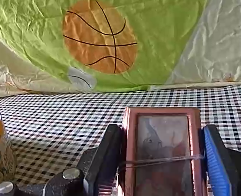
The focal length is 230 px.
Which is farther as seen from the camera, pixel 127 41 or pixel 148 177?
pixel 127 41

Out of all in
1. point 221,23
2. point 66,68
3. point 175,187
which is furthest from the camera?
point 66,68

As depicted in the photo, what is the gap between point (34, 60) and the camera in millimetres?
513

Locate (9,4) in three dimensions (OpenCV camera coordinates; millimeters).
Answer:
(-265, -202, 450)

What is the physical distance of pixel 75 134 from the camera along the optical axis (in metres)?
0.369

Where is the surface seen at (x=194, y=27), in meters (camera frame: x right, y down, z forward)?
(0.139, -0.132, 0.402)

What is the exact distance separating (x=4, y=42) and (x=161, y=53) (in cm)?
39.0

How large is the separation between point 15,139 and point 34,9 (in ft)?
0.887

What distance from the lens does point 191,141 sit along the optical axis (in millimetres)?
108

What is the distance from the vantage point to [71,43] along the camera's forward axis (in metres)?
0.461

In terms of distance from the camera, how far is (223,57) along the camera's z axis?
0.416 meters

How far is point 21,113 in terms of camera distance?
47.0cm

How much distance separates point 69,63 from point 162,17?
222 millimetres

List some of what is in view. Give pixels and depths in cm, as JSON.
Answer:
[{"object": "reddish framed box", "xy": [163, 172], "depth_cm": 10.1}]

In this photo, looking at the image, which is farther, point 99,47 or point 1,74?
point 1,74

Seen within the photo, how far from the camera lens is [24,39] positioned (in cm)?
48.6

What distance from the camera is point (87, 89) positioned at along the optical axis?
528mm

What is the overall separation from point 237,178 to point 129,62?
0.399m
